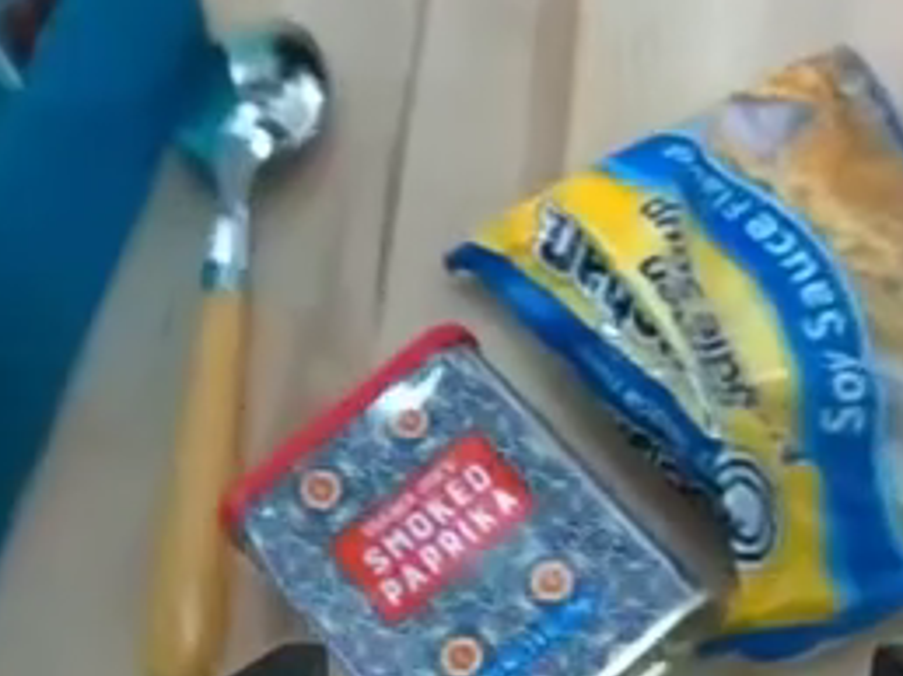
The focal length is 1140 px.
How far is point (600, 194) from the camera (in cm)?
25.8
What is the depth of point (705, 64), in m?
0.312
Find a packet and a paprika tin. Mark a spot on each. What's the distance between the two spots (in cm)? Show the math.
Packet: at (813, 341), depth ≈ 24.4 cm
Paprika tin: at (467, 565), depth ≈ 22.0 cm
Gap in the image plane ≈ 8.7 cm
Depth gap = 24.4 - 22.0 = 2.4 cm
Distance = √(gap in the image plane² + depth gap²) = √(8.7² + 2.4²) = 9.0 cm
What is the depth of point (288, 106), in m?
0.315
